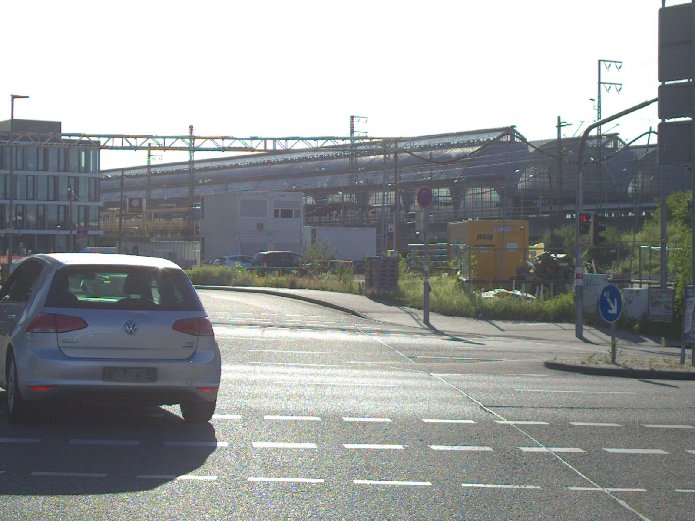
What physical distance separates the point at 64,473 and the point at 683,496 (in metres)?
4.08

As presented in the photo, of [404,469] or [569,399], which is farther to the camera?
[569,399]

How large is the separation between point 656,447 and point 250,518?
4971mm

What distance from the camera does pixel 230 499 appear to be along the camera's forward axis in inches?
353

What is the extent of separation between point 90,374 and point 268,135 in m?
40.1

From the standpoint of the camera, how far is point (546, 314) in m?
42.3

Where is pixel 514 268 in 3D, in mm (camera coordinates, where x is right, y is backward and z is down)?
(6648, -59447, 312)

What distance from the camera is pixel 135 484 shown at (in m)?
9.50

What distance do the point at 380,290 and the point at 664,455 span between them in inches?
1641

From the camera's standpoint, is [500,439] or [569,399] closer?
[500,439]

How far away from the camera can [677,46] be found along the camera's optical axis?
24.2 m

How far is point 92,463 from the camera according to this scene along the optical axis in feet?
34.4

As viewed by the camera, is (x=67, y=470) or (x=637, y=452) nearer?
(x=67, y=470)

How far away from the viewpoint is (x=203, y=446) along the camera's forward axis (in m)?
11.5

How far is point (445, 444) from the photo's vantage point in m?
12.0

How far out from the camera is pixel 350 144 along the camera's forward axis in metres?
52.0

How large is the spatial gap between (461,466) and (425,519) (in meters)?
2.38

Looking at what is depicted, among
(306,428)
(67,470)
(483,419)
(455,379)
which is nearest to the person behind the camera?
(67,470)

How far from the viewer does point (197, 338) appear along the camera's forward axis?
1180 cm

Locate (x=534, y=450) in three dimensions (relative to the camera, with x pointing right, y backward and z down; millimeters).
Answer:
(1478, -11781, 1492)

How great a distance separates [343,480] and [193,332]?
8.06 ft

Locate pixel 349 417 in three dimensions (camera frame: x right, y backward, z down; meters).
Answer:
(0.02, -13.89, 1.45)

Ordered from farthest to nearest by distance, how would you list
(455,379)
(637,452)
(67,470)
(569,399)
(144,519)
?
(455,379) > (569,399) > (637,452) > (67,470) > (144,519)
